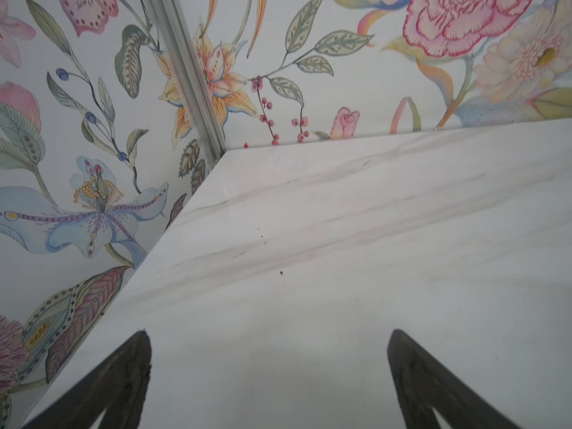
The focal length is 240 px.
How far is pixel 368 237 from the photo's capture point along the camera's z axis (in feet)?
0.828

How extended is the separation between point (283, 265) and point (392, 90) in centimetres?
34.7

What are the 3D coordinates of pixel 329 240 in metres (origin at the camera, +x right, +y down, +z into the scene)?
(0.045, 0.025, 0.258)

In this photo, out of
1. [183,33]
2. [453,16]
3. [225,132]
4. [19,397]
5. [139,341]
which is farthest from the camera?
[225,132]

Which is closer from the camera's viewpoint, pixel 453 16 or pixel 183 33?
pixel 453 16

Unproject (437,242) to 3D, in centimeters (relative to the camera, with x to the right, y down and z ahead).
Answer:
(13.9, 2.4, 23.4)

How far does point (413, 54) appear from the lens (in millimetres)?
381

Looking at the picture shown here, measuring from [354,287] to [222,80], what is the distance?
42.3 cm

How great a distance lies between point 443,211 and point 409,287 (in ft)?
0.332

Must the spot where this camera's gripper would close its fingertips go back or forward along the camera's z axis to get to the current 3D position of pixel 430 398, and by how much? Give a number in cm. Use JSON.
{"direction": "back", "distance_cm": 2.0}

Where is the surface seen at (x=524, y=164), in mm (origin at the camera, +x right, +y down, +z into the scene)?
(273, -53, 294)

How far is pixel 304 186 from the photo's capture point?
34.0 centimetres

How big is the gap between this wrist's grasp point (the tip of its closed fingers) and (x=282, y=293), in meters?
0.126

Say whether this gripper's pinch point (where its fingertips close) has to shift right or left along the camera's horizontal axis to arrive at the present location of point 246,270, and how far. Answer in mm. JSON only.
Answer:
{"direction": "left", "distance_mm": 35}

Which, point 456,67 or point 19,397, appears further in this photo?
point 456,67

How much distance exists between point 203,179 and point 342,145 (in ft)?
0.989

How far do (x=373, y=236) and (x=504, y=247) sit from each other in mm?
104

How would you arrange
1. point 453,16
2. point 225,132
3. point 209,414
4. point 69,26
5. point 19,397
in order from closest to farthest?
point 209,414
point 19,397
point 69,26
point 453,16
point 225,132

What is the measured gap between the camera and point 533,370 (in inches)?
6.14

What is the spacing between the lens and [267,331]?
0.197 meters

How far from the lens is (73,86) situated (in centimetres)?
27.2

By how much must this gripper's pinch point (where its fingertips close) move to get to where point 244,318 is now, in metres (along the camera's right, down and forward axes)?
(-0.030, 0.036, 0.112)

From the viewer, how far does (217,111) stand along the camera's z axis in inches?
19.29

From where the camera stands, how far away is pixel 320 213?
11.51 inches

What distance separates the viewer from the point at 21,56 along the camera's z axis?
225 millimetres

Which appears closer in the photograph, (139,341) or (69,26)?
(139,341)

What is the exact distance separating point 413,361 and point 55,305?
0.360m
